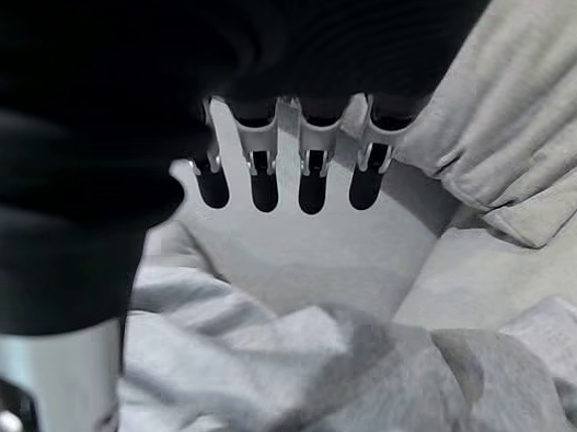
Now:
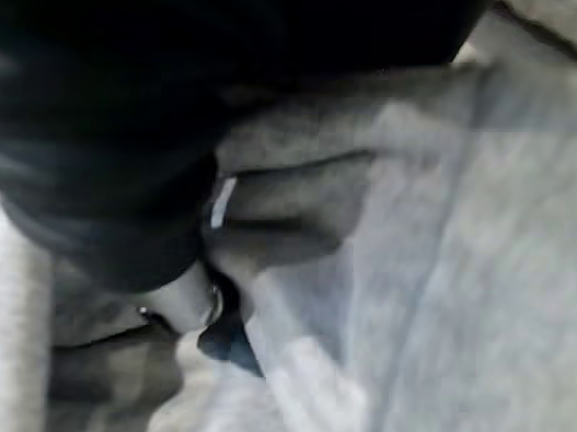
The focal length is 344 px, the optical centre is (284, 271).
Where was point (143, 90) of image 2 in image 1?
on the gripper
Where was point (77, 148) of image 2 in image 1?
on the gripper
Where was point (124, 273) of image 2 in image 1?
on the gripper
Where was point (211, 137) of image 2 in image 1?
on the gripper
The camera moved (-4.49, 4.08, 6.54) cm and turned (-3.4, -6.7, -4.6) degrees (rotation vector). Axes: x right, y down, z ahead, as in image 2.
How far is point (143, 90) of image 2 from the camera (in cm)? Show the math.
Same point in image 1: it moves with the camera, so can't triangulate
Depth by eye ≈ 4.5 cm
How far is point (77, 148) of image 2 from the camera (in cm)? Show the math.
Same point in image 1: it moves with the camera, so can't triangulate
Depth by eye ≈ 4.5 cm
